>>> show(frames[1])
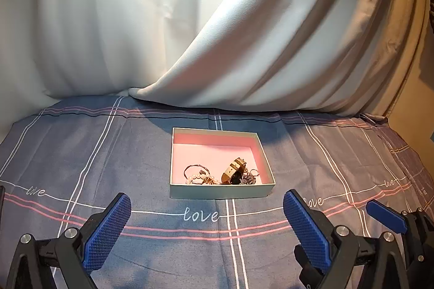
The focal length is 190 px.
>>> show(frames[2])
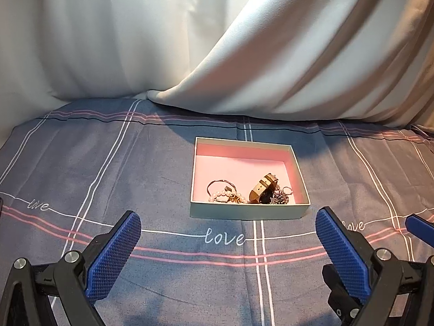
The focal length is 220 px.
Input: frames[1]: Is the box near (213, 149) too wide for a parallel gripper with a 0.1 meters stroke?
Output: Yes
